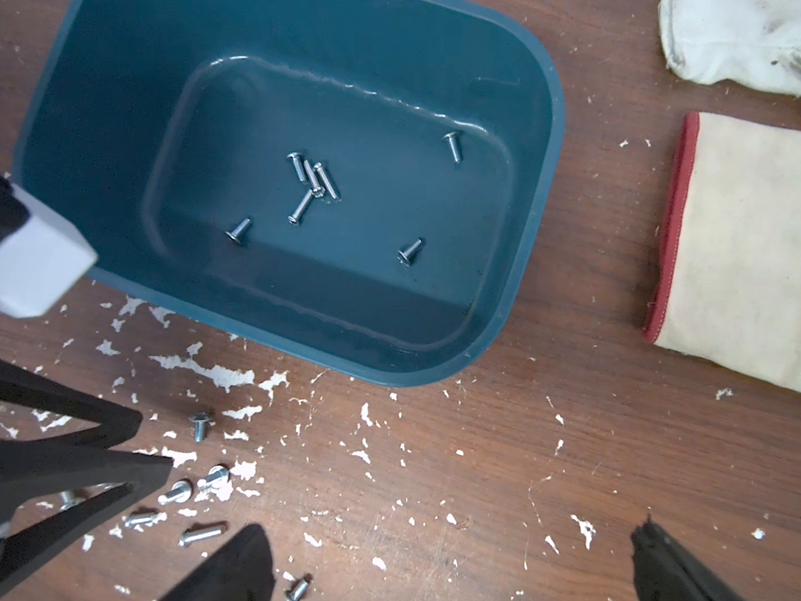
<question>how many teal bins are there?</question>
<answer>just one</answer>
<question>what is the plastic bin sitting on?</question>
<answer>a worn wooden surface</answer>
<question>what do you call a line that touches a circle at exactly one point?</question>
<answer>it's called a tangent.</answer>
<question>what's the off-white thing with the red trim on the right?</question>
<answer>a folded cloth</answer>
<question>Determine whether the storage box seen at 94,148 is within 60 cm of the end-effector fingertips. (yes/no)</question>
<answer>Yes.</answer>
